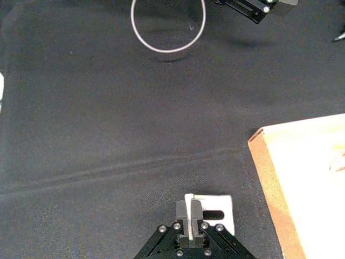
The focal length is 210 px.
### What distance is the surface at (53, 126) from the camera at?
233 millimeters

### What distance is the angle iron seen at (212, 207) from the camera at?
170 millimeters

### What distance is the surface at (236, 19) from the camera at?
310 millimeters

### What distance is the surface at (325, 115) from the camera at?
259 millimeters

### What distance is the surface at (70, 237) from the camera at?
193 millimeters

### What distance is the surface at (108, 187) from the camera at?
211 millimeters

